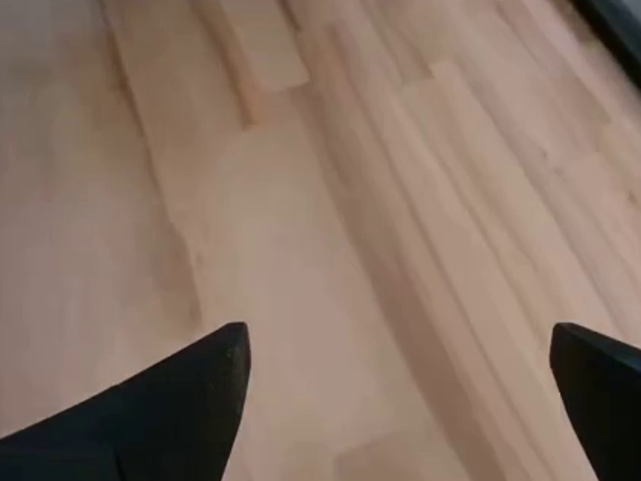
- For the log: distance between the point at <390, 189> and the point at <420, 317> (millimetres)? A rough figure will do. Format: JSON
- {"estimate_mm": 98}
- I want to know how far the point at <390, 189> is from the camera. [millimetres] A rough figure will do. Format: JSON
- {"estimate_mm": 362}
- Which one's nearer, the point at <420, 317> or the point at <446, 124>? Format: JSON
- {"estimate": "point at <420, 317>"}
